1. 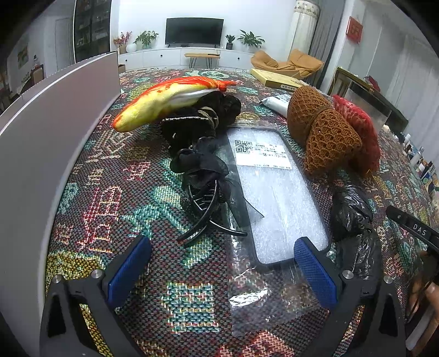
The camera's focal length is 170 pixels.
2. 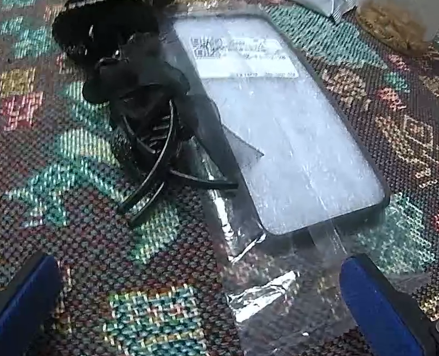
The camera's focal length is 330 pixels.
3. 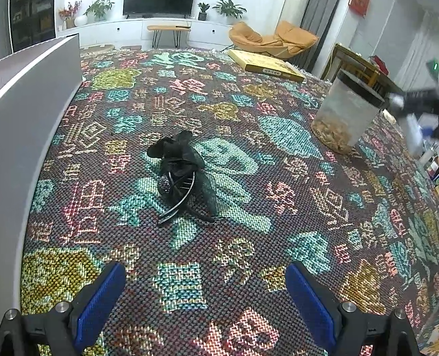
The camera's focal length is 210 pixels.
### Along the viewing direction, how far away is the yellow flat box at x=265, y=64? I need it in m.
approximately 0.500 m

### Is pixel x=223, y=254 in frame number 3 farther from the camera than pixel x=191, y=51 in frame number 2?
nope

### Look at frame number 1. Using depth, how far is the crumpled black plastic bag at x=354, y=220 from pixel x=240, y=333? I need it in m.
approximately 0.127 m

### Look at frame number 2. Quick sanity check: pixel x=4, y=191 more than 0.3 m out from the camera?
nope

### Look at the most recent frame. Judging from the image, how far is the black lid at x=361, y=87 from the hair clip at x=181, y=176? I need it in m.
approximately 0.289 m

